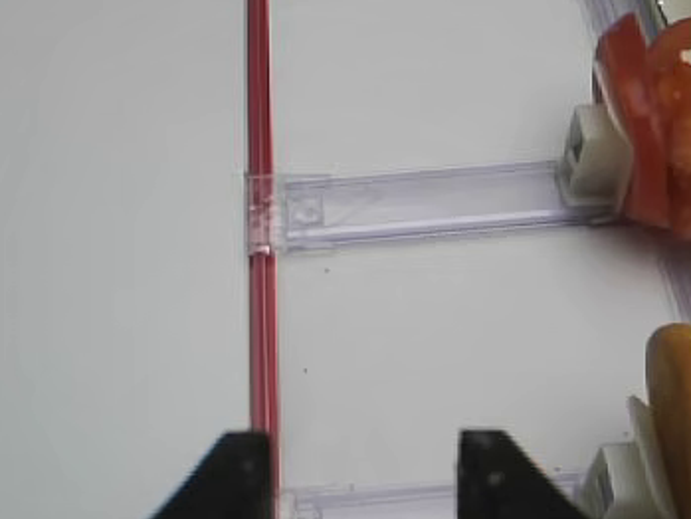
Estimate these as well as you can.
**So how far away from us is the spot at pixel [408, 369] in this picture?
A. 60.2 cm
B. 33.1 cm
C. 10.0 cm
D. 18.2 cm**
B. 33.1 cm

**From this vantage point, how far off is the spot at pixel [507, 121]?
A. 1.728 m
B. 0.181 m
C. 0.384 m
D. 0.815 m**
C. 0.384 m

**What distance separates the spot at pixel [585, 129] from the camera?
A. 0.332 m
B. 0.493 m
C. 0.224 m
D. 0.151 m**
A. 0.332 m

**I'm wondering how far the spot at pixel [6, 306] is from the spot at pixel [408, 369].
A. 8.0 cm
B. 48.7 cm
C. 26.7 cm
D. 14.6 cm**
D. 14.6 cm

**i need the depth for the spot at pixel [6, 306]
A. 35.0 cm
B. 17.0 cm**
A. 35.0 cm

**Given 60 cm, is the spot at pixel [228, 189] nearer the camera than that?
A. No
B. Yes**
B. Yes

